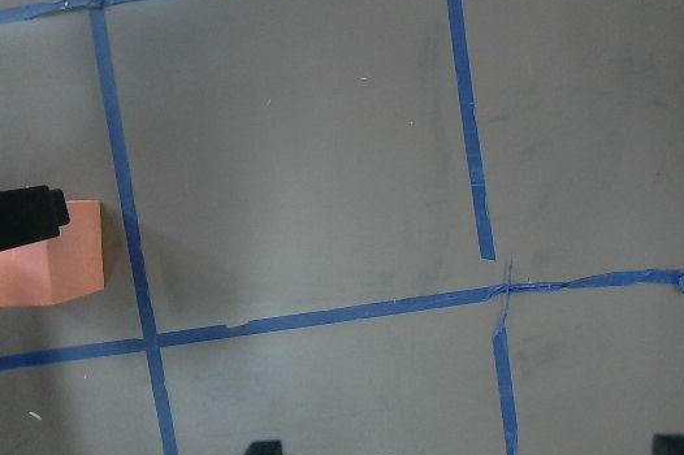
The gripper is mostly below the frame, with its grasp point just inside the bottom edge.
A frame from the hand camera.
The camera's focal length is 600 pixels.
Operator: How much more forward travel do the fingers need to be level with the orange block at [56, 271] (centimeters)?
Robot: 21cm
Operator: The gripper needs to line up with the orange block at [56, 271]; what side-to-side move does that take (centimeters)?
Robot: Left: 24cm
